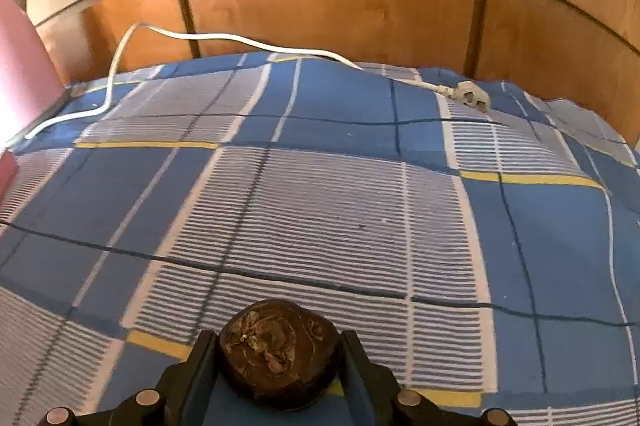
Operator: Do you know how wide the dark round fruit near (278, 365) is?
Robot: Something like 1.7 inches.
